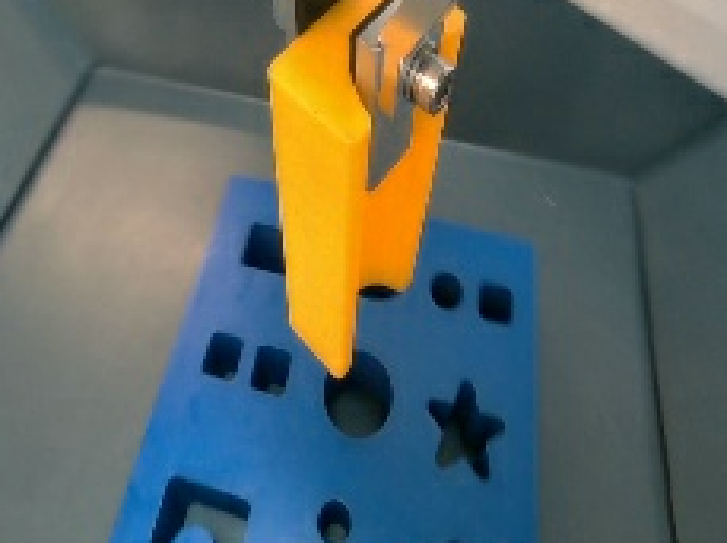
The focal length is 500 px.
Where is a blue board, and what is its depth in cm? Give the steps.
Position in the image: (268, 493)
Opposite edges: (157, 408), (534, 408)
Apparent span = 534 − 157 = 377 px
Real span ≈ 23.0 cm
Distance = focal length × real span ÷ apparent span = 500 × 23.0 ÷ 377 = 30.5 cm
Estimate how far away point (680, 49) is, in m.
0.062
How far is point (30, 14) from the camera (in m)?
0.483
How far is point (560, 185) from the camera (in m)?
0.435
